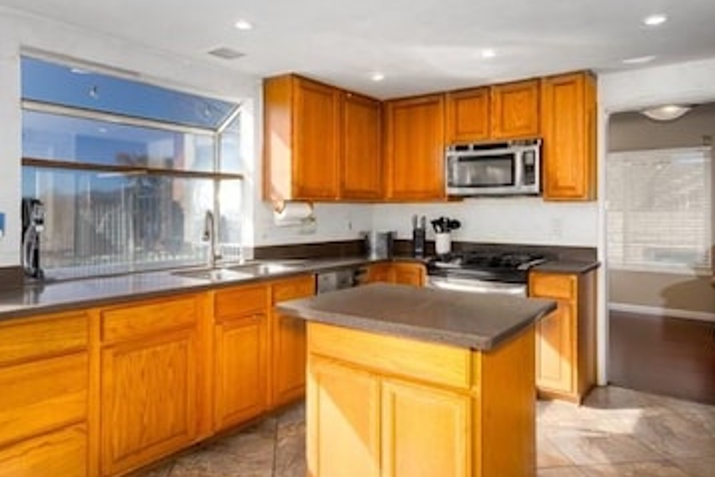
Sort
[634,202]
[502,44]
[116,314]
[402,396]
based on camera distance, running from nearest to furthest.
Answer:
1. [402,396]
2. [116,314]
3. [502,44]
4. [634,202]

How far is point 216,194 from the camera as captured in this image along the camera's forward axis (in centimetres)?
397

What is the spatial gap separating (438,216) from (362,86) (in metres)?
1.36

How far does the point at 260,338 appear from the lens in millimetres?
3306

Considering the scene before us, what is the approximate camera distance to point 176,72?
3.52 metres

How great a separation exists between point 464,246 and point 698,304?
3.64m

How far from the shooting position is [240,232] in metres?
4.12

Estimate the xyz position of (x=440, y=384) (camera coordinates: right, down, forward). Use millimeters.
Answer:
(270, 503, 1970)

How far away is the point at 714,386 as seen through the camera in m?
4.49

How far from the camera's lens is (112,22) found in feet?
9.46

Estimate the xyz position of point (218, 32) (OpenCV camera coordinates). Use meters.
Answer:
(-0.79, -1.15, 3.11)

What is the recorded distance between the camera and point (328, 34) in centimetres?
323

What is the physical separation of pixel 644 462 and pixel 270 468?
191 cm

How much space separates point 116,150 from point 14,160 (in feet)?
2.17

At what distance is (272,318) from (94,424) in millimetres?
1259

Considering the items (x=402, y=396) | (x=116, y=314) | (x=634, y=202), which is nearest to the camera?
(x=402, y=396)

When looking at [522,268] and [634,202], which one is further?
[634,202]

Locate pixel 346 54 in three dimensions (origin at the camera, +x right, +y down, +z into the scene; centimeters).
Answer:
(-9, -116, 363)

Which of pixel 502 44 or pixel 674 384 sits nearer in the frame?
pixel 502 44

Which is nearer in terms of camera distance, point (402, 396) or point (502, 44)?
point (402, 396)

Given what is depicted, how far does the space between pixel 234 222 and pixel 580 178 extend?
249cm

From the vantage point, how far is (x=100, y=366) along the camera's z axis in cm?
236

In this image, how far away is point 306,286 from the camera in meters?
3.68
